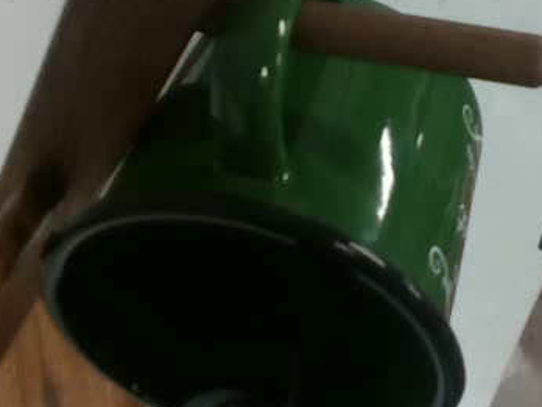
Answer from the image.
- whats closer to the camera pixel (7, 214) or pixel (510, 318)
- pixel (7, 214)
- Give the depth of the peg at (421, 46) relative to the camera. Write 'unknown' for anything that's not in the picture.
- about 16.1 centimeters
